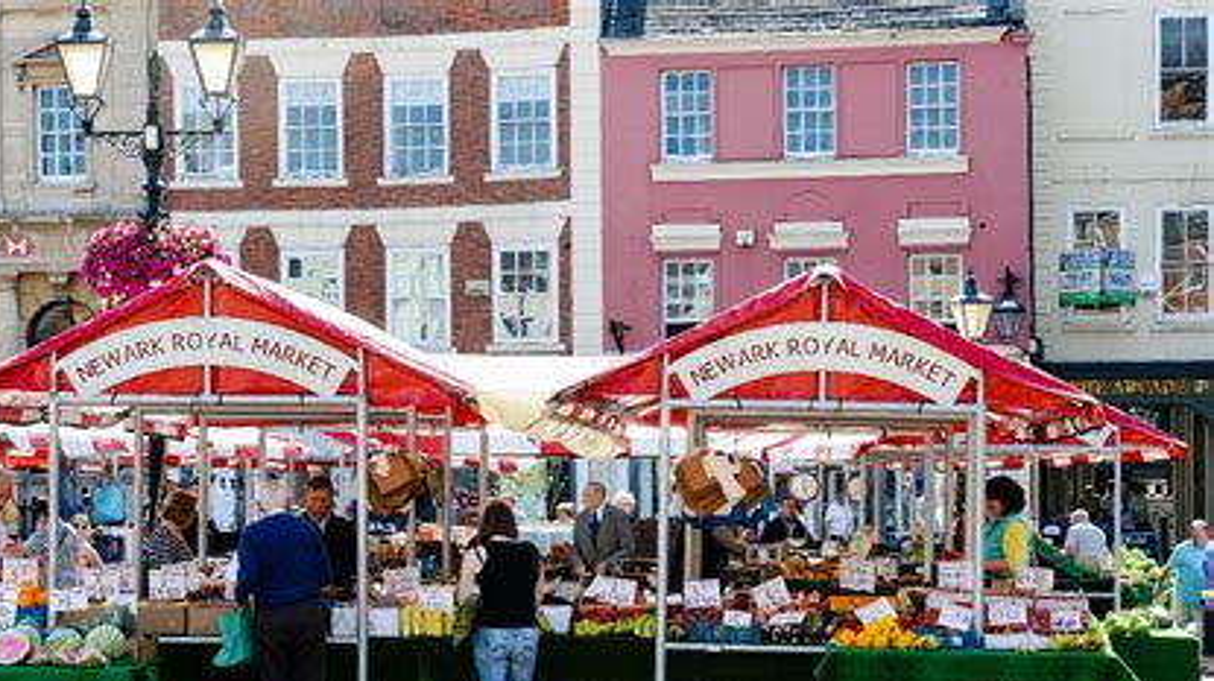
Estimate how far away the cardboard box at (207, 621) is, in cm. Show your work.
Edges: (186, 606), (234, 606)
Physical size ≈ 30.2 cm
Size in pixels = 234 − 186 = 48 px
Focal length ≈ 2670 px
Distance from the camera = focal length × physical size / size in pixels = 2670 × 30.2 / 48 = 1679.9 cm
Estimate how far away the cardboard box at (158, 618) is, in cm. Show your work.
Edges: (136, 618), (186, 618)
Physical size ≈ 32.5 cm
Size in pixels = 186 − 136 = 50 px
Distance from the camera = focal length × physical size / size in pixels = 2670 × 32.5 / 50 = 1735.5 cm
